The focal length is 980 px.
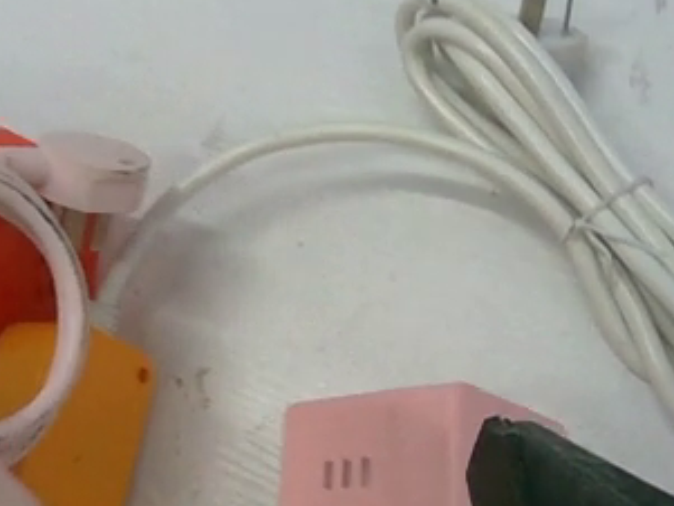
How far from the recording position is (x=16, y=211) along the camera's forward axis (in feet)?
0.881

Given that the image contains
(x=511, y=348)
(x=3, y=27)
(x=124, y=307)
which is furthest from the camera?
(x=3, y=27)

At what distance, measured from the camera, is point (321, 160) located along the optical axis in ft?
1.218

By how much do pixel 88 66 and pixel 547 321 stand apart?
0.219m

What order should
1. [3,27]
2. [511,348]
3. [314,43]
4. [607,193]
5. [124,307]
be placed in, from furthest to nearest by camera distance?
[3,27], [314,43], [124,307], [511,348], [607,193]

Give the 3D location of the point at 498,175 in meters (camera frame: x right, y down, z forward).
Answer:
(0.051, -0.024, 0.324)

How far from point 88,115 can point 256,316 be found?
0.121 metres

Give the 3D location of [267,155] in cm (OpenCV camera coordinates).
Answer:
(-2.8, -3.7, 37.7)

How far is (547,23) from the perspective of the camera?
1.227ft

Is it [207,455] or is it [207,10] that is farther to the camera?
[207,10]

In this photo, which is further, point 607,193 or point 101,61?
point 101,61

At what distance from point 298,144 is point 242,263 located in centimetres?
4.8

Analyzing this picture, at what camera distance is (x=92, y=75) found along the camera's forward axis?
1.343 ft

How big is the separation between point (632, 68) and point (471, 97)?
0.059m

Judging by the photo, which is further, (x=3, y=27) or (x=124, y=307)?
(x=3, y=27)

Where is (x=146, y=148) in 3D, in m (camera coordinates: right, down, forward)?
(-0.077, -0.042, 0.389)

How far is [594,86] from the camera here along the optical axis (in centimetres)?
36.0

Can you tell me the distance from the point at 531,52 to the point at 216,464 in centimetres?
17.2

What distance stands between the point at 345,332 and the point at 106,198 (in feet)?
0.318

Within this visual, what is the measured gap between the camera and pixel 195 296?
0.359 metres

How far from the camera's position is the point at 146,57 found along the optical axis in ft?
1.335

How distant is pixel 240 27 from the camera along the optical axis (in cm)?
40.2

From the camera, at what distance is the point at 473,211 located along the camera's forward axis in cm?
35.1
